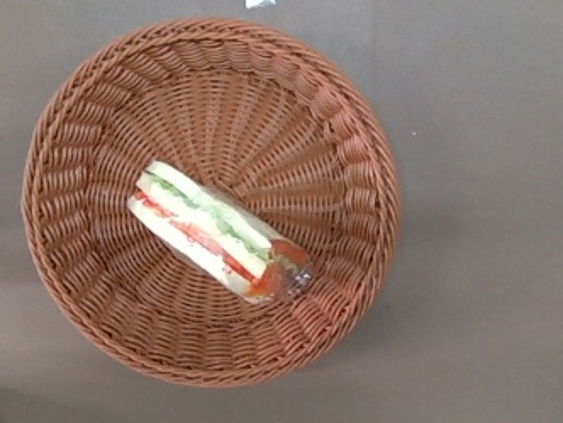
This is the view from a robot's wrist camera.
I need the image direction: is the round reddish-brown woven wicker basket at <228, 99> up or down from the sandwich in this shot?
up
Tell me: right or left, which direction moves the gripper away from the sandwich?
right
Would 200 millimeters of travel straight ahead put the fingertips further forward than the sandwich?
no
